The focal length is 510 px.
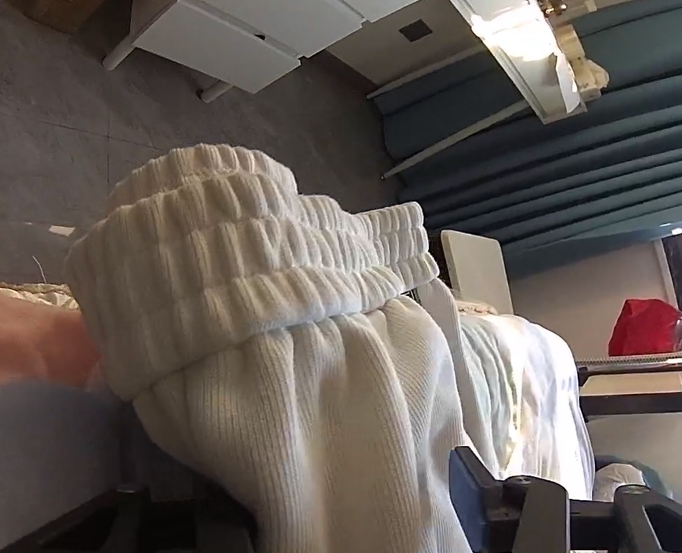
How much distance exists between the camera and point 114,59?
37.58 inches

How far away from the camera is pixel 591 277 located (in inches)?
62.71

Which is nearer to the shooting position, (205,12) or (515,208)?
(205,12)

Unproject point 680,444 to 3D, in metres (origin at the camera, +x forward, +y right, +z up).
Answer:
(1.360, 1.123, -0.533)

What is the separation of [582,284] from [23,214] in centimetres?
161.1

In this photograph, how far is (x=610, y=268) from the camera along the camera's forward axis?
1.557 metres

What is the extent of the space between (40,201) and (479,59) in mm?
1478

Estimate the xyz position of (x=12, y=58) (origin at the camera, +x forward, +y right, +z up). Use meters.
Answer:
(0.786, -0.647, 0.443)

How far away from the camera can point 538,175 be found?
1638mm

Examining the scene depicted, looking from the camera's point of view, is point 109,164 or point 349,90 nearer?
point 109,164

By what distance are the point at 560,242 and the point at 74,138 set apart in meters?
1.412

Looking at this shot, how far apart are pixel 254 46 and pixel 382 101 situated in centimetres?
99.2

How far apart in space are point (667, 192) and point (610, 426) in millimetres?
798

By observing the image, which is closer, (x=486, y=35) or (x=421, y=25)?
(x=486, y=35)

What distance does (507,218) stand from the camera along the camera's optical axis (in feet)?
5.529

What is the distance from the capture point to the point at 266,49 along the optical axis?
1014mm

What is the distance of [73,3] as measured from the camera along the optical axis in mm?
827

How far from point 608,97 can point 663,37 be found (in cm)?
32.4

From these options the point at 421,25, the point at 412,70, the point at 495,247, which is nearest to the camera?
the point at 495,247

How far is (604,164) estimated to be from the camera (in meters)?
1.516

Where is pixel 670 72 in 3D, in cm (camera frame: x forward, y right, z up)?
(141.6, 111.4, 75.2)

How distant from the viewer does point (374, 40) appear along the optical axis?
1.630 meters

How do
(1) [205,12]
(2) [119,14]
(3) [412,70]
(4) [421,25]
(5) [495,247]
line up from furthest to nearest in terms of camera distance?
(3) [412,70]
(4) [421,25]
(5) [495,247]
(2) [119,14]
(1) [205,12]
